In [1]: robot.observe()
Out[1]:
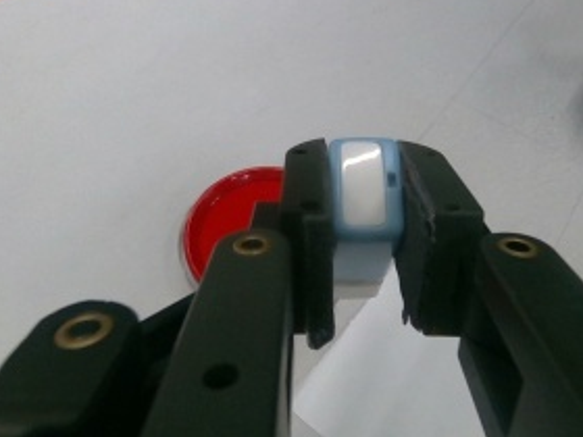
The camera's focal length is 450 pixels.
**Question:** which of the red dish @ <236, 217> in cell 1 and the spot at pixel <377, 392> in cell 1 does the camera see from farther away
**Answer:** The red dish @ <236, 217> in cell 1.

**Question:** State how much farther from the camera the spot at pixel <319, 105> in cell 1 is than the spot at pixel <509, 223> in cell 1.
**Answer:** 0.045 meters.

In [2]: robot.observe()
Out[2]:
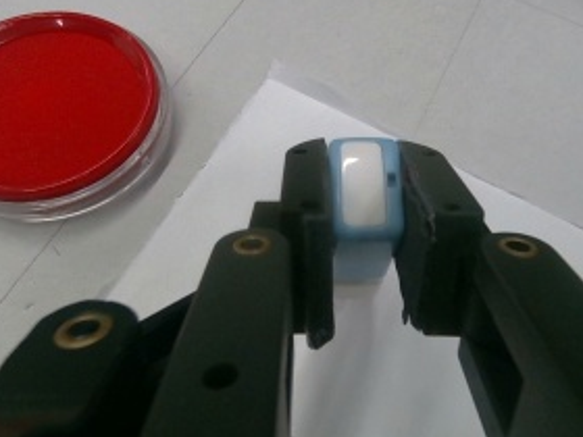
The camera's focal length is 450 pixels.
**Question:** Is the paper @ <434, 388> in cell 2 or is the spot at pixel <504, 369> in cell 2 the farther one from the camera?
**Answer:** The paper @ <434, 388> in cell 2.

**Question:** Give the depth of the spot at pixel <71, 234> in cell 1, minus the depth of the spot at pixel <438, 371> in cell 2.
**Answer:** 0.093 meters.

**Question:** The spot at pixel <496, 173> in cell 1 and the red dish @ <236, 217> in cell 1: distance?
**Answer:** 0.145 meters.

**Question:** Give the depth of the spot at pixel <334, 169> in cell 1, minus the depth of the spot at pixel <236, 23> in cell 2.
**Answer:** -0.085 meters.

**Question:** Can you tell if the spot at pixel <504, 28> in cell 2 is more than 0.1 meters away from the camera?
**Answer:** Yes.

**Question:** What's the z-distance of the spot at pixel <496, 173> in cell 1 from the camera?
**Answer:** 0.245 meters.

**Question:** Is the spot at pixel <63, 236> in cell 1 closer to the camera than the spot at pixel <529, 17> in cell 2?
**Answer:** No.

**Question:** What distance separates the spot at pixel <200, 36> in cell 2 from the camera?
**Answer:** 0.188 meters.

